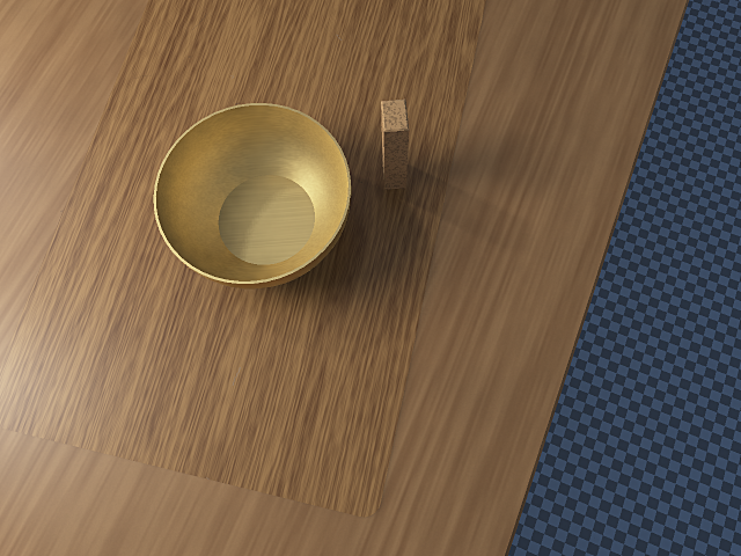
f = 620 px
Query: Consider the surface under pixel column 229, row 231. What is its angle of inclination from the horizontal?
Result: 0 deg
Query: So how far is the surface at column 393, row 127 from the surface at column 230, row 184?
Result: 120 mm
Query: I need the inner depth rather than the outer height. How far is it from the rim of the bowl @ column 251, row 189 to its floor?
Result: 42 mm
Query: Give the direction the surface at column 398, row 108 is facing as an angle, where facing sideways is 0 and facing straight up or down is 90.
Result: 89 deg
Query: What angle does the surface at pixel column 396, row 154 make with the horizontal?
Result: 90 deg
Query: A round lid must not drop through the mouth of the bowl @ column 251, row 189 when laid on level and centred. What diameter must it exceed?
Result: 106 mm
